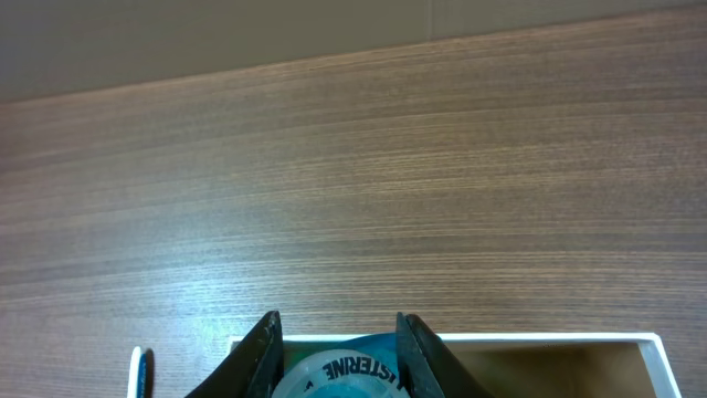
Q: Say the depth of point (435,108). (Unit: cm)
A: 33.7 centimetres
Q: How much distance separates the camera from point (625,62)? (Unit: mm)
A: 318 millimetres
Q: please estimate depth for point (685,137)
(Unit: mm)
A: 277 millimetres
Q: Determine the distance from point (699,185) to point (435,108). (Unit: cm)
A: 20.5 centimetres
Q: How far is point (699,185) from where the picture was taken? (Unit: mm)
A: 259 millimetres
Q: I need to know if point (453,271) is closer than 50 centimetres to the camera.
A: Yes
